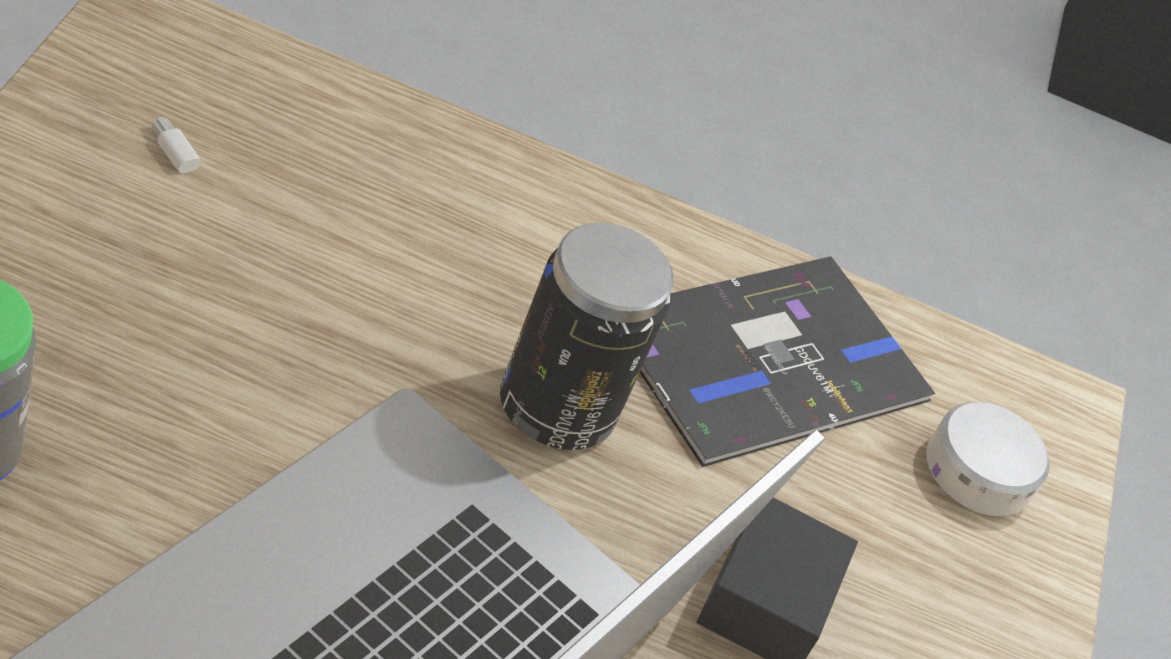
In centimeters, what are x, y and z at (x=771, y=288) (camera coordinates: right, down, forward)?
(14.2, -3.1, 152.2)

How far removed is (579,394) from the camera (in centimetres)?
131.7

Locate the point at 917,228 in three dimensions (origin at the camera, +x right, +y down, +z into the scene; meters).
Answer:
(0.435, -0.132, 2.609)

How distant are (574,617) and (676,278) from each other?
1.140 ft

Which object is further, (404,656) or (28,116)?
(28,116)

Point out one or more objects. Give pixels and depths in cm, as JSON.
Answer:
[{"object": "can", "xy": [987, 458], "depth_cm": 142.5}, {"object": "plug", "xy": [176, 145], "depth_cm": 144.0}]

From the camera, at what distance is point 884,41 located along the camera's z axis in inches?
113.25

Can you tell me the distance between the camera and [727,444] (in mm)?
1400

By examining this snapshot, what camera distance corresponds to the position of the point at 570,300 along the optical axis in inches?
50.24

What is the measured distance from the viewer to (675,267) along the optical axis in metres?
1.522

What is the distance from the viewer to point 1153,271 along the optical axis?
2.689 metres

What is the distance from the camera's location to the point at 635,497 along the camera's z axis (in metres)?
1.356

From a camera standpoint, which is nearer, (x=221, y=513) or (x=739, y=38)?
(x=221, y=513)

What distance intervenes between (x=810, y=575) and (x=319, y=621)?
1.052 feet

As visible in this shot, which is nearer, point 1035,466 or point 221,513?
point 221,513

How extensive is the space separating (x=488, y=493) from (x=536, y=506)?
1.30 inches

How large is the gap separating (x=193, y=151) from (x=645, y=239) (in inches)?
13.97

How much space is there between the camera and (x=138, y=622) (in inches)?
45.98
